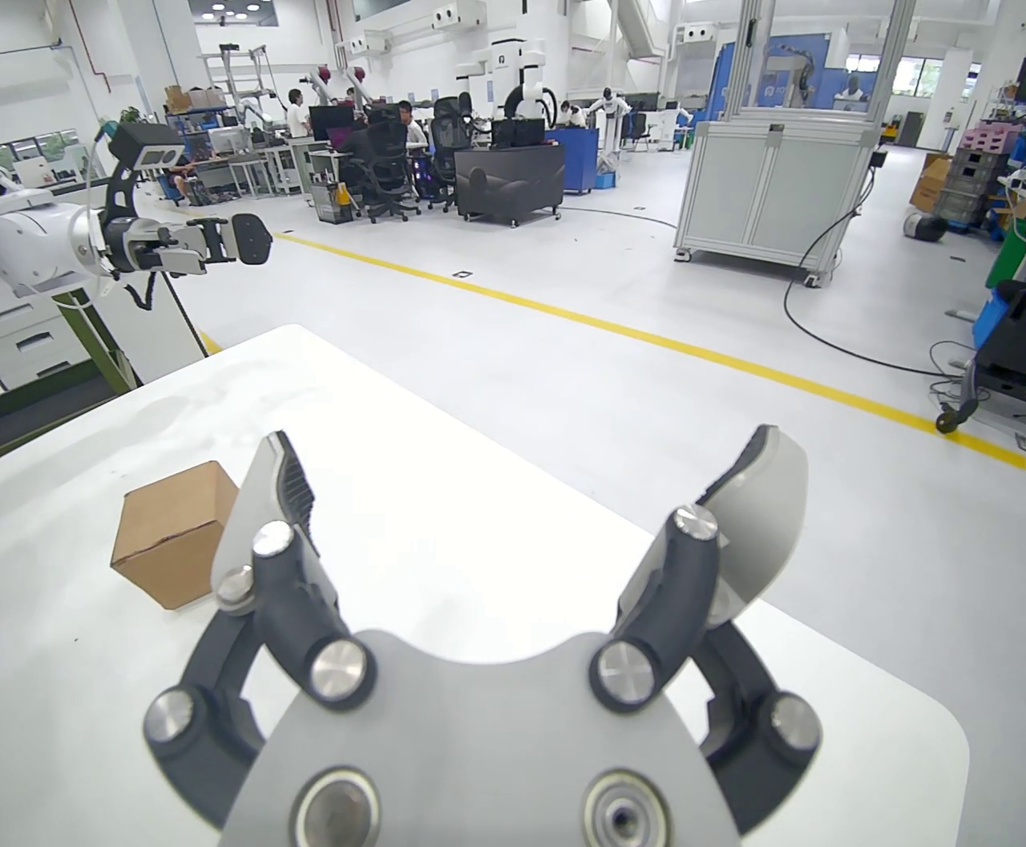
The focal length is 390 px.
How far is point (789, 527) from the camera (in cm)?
7.7
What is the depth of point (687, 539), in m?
0.076
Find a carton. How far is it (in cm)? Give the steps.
Position in the image: (172, 521)
Edges: (152, 597), (188, 469)
Apparent size = √((188 - 152)² + (597 - 469)²) = 133 px
Real size ≈ 11.0 cm
Depth = focal length × real size / apparent size = 390 × 11.0 / 133 = 32.3 cm
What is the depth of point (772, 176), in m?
2.288
